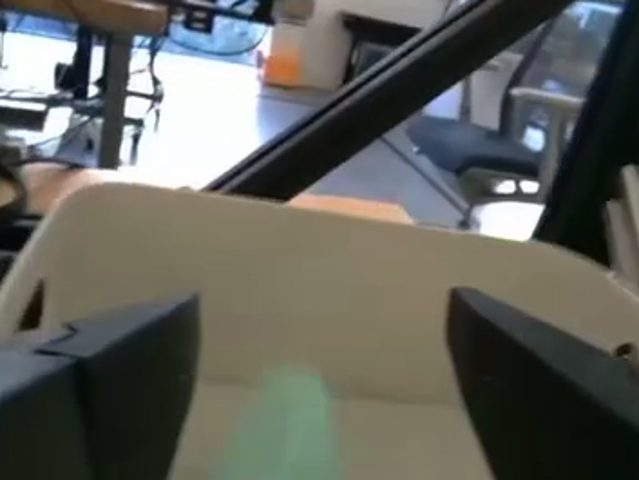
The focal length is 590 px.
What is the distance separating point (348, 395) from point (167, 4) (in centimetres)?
142.2

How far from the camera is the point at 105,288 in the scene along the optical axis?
0.20 m

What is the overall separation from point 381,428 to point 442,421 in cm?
2.8

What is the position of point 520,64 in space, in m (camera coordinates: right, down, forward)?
(0.763, -0.674, 2.286)

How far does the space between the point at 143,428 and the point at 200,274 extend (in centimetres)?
13.7

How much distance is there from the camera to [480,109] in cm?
253.5

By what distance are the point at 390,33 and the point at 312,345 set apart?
14.081 ft

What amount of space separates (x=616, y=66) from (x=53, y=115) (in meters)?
2.37

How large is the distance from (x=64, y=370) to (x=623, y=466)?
59 mm

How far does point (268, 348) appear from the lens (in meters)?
0.23

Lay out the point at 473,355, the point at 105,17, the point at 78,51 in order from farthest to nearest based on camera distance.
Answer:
the point at 78,51 → the point at 105,17 → the point at 473,355

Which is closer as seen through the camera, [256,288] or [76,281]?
[76,281]

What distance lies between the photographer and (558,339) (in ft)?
0.28

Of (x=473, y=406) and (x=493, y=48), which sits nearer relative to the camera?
(x=473, y=406)

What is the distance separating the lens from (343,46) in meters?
4.21

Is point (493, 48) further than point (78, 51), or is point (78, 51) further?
point (78, 51)

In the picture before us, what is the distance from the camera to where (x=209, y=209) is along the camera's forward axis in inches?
8.07

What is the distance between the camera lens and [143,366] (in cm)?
7.6

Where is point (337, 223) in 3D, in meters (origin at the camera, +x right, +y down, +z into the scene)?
(0.006, -0.006, 0.212)

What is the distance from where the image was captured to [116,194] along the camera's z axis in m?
0.19

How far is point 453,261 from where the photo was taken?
0.22 m

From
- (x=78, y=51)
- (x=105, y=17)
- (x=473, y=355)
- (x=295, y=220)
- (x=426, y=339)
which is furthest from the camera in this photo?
(x=78, y=51)

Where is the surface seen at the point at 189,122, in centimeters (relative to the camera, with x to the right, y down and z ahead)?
(-72.5, -65.1, 317.4)
